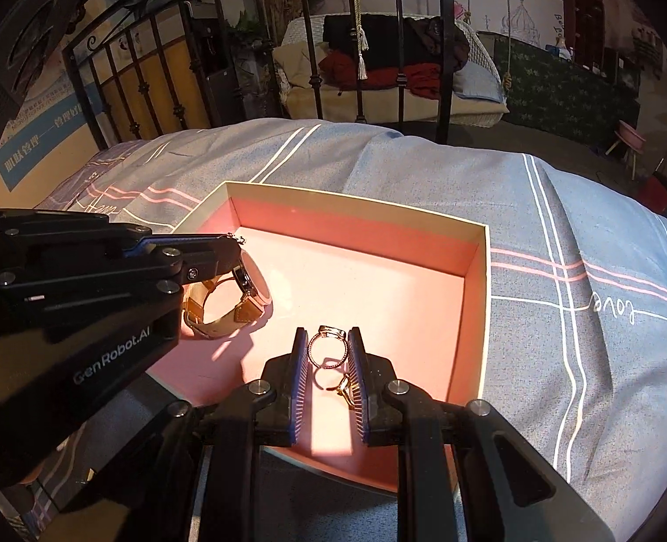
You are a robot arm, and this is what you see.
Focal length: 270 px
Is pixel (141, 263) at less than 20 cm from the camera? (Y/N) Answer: Y.
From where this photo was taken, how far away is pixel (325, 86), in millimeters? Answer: 1066
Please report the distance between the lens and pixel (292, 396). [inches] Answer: 3.0
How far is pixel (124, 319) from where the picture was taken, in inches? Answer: 1.8
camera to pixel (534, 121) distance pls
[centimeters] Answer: 148.0
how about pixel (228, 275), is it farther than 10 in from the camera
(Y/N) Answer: N.
